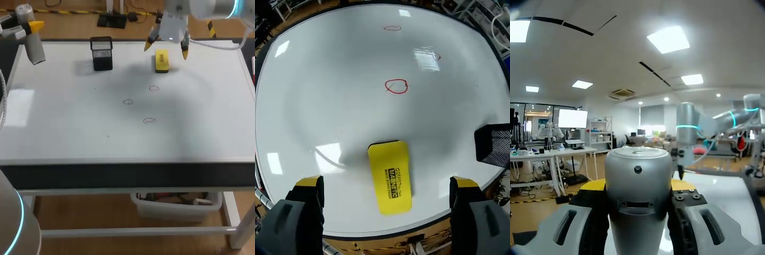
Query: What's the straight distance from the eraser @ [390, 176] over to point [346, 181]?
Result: 72 mm
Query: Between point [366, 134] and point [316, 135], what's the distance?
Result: 79 mm
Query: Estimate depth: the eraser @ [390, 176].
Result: 130 mm
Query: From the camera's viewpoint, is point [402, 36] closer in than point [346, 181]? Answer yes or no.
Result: no
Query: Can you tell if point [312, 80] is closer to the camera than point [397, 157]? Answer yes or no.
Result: no
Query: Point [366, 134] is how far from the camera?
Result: 158 mm
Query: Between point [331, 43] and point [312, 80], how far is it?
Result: 90 mm
